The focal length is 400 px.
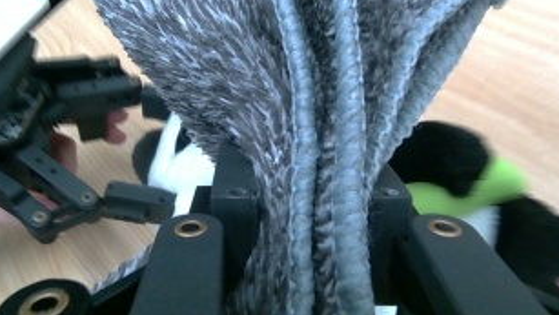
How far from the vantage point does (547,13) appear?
275 millimetres

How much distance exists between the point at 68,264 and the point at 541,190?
0.317 metres

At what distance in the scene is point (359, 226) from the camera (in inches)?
2.64

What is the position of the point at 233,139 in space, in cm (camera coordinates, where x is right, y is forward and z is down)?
(-1.1, 9.5, -0.4)

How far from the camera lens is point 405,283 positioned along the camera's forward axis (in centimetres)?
7.3

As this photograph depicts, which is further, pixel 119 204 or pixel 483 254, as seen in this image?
pixel 119 204

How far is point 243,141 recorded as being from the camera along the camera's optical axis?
0.092m

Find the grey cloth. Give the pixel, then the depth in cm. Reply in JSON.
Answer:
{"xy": [314, 88], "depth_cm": 7.7}

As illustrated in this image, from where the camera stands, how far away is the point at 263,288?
0.075m

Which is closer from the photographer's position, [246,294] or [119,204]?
[246,294]

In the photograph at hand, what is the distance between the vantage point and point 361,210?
68 millimetres

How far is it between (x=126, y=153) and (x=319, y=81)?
0.281 metres

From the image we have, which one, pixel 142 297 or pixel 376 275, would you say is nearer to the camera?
pixel 142 297

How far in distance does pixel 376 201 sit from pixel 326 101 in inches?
0.84

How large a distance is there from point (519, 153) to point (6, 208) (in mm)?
281

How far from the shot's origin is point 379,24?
86 mm

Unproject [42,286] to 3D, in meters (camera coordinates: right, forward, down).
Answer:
(-0.036, 0.059, 0.020)

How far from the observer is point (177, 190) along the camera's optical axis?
20.2 cm
